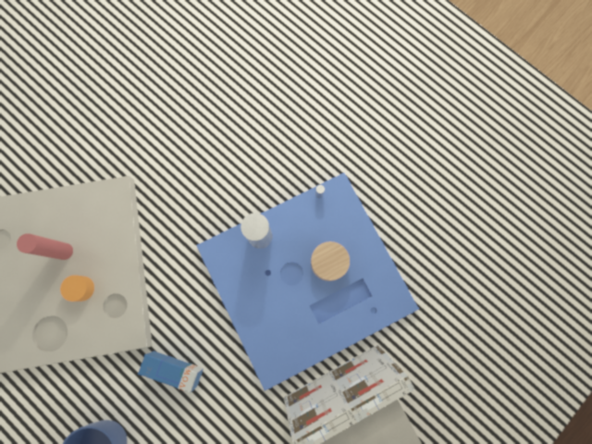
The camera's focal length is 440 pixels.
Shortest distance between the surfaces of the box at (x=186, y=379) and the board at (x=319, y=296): 5 centimeters
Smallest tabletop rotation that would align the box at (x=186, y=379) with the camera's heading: 72°
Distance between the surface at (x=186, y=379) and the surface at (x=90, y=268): 15 centimeters
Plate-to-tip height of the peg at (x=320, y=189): 2 centimeters
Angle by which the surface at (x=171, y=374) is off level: 0°
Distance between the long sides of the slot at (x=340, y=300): 2 centimeters
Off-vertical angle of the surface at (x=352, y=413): 78°
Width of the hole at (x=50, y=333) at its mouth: 3 centimeters
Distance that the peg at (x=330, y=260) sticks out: 2 centimeters
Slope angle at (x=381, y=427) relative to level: 0°
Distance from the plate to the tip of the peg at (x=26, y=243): 7 centimeters
